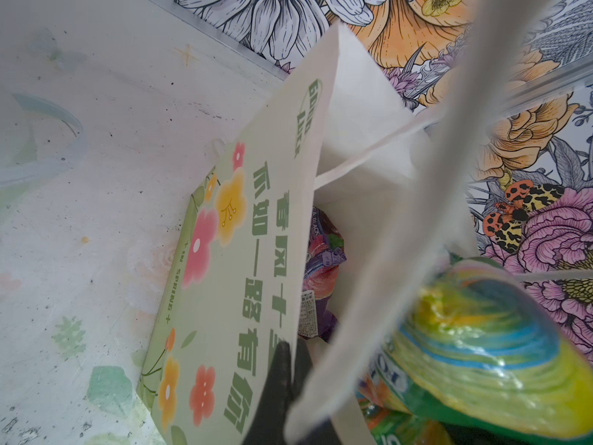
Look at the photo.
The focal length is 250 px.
Straight-line distance, the point at (153, 319) to the purple packet at (324, 270) in cm? Roughly is fine. Straight line: 20 centimetres.
Compute the depth of the point at (587, 304) in camera coordinates. In cm, please. Roughly is fine. 48 centimetres, roughly.
Which is farther away in this picture, the purple packet at (324, 270) or the point at (527, 92)? The point at (527, 92) lies farther out.
Give an estimate of the distance between the point at (587, 304) and the point at (558, 29). In cm, please. Roughly is fine. My estimate is 46 centimetres.
In the actual world, the point at (310, 139) is how far from the point at (139, 177) in cm? Roughly is fine. roughly 26 centimetres
Estimate the camera's range to the point at (558, 29). In cm, please. Roughly is fine. It's 43 centimetres away.
Which is further into the scene, the point at (310, 139) or the point at (106, 421)? It's the point at (106, 421).
The point at (153, 319) is less than 20 centimetres from camera, true? (yes/no) No
